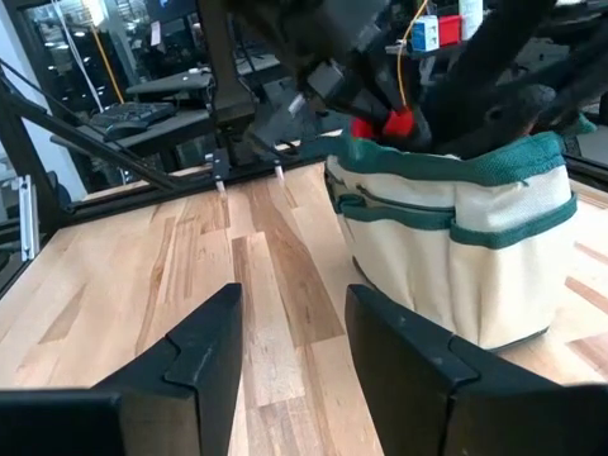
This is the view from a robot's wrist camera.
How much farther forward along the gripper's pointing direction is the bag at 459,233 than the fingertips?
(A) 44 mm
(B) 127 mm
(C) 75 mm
B

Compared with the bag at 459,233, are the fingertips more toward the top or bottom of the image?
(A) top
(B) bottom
B

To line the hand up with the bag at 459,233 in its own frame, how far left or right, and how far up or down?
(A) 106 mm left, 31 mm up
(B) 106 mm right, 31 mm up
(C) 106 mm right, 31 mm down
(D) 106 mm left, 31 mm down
C

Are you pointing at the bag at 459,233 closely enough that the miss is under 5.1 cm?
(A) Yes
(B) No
B

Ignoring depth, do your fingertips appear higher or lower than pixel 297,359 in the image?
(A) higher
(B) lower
A

